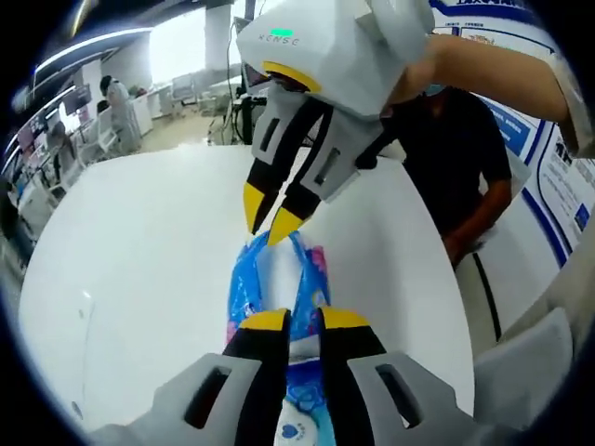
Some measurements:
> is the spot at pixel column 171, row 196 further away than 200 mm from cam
Yes
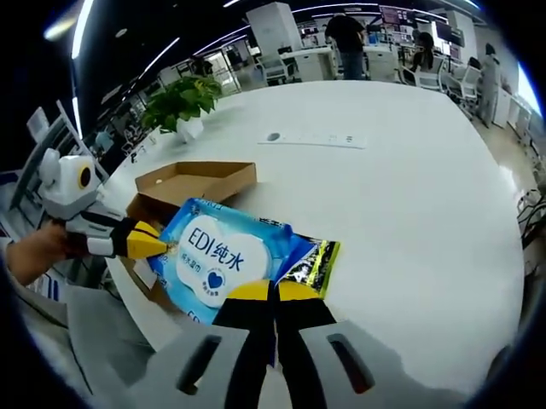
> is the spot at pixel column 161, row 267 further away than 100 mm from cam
Yes
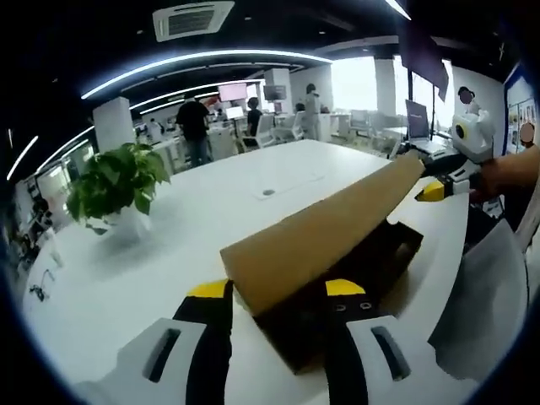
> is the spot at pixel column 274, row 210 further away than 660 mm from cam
No
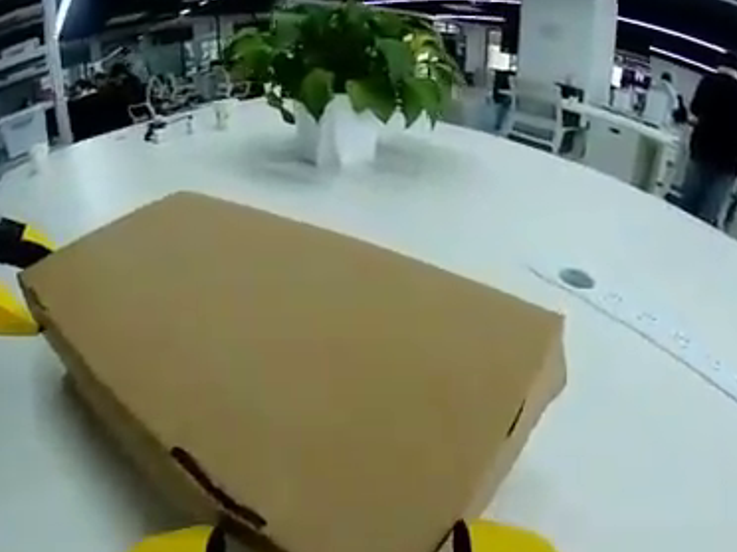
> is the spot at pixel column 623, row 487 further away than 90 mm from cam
Yes
